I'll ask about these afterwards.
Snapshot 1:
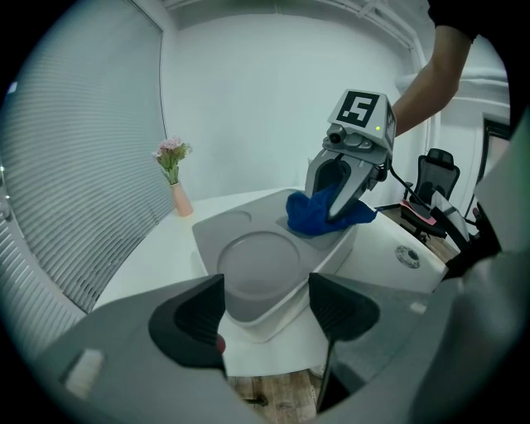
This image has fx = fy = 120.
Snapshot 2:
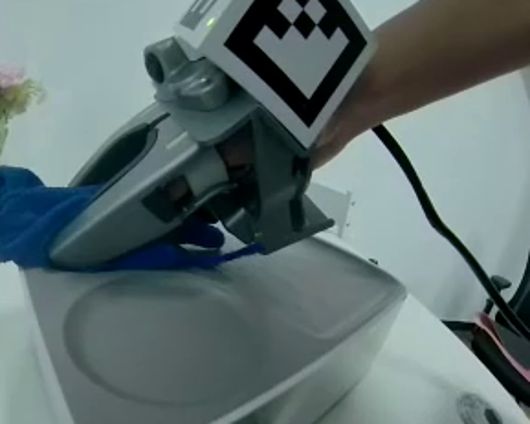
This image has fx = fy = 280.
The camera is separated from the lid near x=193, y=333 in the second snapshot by eleven centimetres.
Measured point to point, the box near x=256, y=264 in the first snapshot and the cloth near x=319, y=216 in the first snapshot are nine centimetres apart.
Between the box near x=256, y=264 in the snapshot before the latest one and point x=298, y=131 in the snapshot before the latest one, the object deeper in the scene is point x=298, y=131 in the snapshot before the latest one.
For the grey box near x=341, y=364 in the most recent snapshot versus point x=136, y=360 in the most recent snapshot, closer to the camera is point x=136, y=360 in the most recent snapshot.
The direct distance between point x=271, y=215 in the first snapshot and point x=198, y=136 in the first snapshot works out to one hundred one centimetres.
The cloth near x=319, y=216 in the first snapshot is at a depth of fifteen centimetres.
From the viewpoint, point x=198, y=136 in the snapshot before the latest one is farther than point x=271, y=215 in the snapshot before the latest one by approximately sixty-two centimetres.
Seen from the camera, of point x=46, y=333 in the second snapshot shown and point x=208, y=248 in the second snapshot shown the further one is point x=208, y=248 in the second snapshot shown.
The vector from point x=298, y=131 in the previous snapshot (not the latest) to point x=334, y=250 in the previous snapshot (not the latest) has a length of one hundred thirteen centimetres.
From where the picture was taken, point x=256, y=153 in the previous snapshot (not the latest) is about ninety-nine centimetres away.
